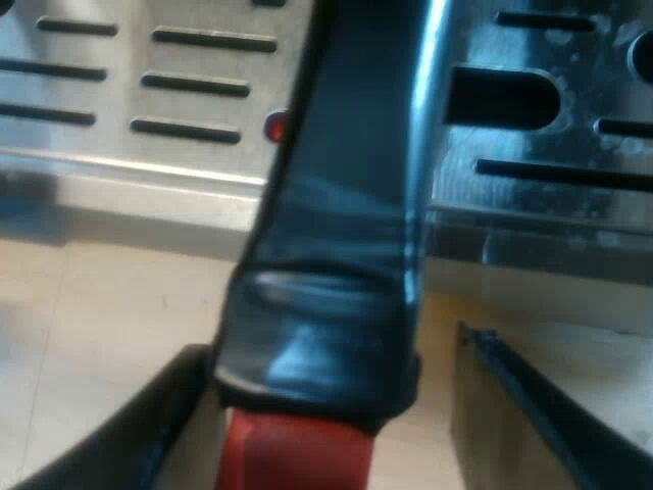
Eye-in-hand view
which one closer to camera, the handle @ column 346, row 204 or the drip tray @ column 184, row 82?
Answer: handle
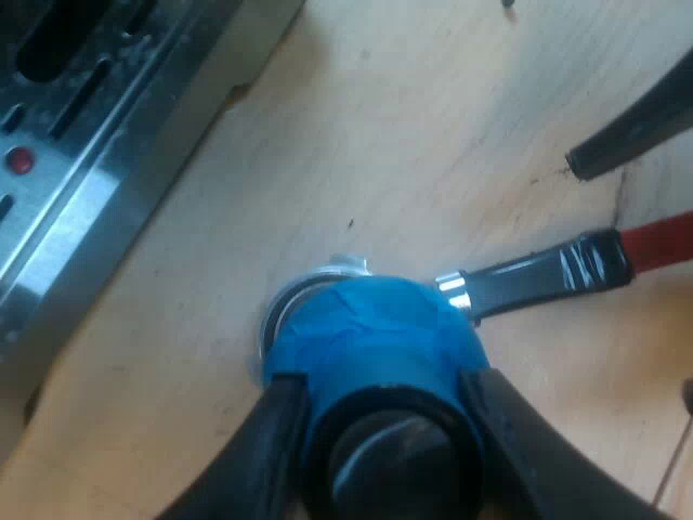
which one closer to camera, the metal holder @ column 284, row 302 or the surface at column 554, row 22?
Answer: metal holder @ column 284, row 302
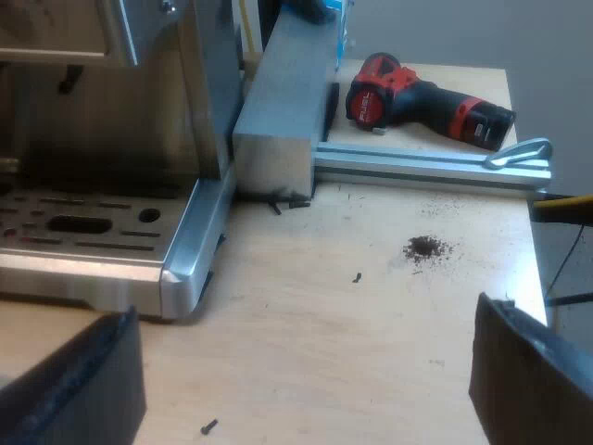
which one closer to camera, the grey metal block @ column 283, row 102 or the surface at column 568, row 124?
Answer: grey metal block @ column 283, row 102
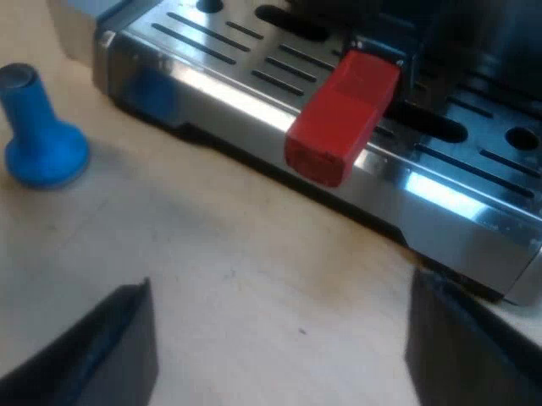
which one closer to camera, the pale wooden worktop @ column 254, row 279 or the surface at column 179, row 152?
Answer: pale wooden worktop @ column 254, row 279
